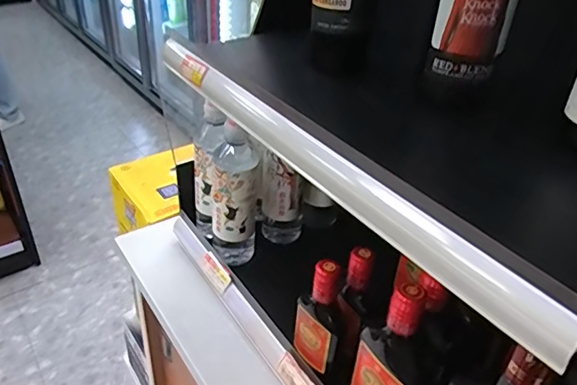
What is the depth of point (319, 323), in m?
0.543
